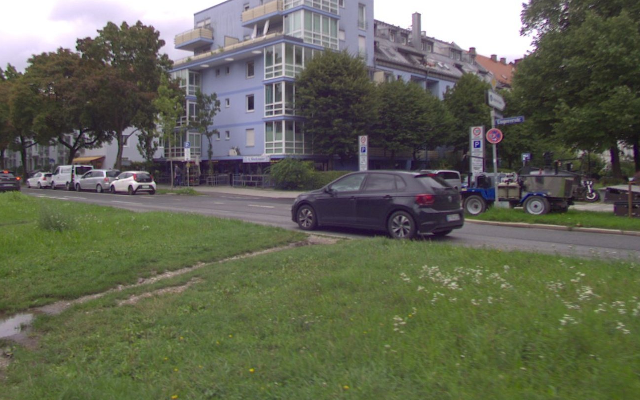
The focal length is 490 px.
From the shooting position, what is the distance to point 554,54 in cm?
2951

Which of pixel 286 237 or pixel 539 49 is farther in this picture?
pixel 539 49

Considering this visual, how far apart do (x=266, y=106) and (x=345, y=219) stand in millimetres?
26862

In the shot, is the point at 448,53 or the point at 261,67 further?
the point at 448,53

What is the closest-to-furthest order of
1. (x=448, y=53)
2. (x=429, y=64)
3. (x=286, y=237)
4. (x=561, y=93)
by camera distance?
(x=286, y=237) < (x=561, y=93) < (x=429, y=64) < (x=448, y=53)

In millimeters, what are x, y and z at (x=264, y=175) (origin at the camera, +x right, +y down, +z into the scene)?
(-3886, -1663, 34465)

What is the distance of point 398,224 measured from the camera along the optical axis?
10.0 metres

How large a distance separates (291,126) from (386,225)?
28151mm

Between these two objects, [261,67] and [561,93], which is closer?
[561,93]

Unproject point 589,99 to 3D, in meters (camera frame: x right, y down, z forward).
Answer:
(17.38, -6.43, 34.18)

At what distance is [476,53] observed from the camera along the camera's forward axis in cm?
7444

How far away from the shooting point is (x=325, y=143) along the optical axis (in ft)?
116

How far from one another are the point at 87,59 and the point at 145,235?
3221 cm

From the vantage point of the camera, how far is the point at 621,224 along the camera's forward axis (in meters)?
12.7

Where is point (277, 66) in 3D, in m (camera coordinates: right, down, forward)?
(-3.10, -9.44, 35.42)

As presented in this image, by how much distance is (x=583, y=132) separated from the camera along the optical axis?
2815cm

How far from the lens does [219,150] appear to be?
42.8 m

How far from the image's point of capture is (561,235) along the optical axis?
1171cm

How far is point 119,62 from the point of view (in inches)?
1410

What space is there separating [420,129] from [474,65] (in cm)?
3139

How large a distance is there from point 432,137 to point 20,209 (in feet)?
111

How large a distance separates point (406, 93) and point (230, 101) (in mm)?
14560

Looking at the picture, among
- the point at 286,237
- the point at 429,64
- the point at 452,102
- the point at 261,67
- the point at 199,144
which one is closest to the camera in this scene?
the point at 286,237
